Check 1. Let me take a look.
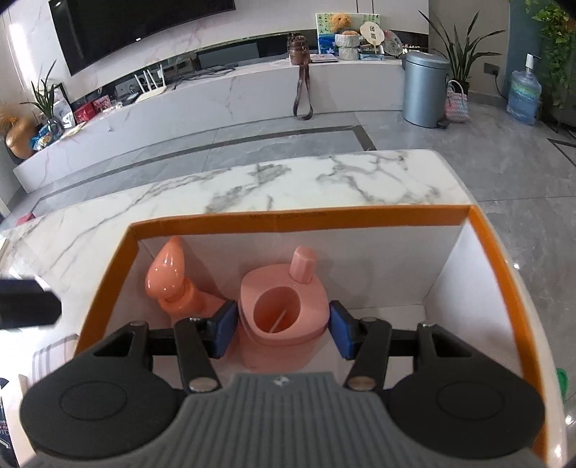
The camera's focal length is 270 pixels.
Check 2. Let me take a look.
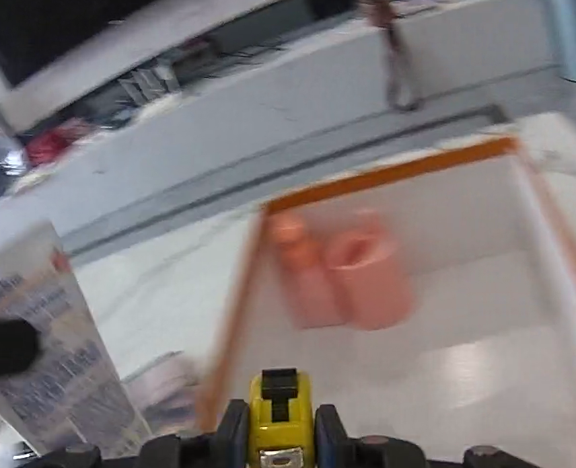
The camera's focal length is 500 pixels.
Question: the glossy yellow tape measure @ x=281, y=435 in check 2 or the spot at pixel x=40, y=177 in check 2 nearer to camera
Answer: The glossy yellow tape measure @ x=281, y=435 in check 2.

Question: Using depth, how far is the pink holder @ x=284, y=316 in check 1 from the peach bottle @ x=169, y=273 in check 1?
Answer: Approximately 72 millimeters.

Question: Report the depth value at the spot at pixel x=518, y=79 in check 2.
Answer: Approximately 1640 millimeters.

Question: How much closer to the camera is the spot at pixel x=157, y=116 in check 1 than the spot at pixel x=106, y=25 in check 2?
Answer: 427 millimeters.

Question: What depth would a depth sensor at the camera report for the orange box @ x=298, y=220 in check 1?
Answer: Approximately 148 millimeters.

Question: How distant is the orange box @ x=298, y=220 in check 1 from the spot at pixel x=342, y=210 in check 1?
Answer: Approximately 25 millimeters.

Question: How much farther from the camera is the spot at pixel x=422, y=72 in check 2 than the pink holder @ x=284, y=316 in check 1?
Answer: 1578 millimeters.

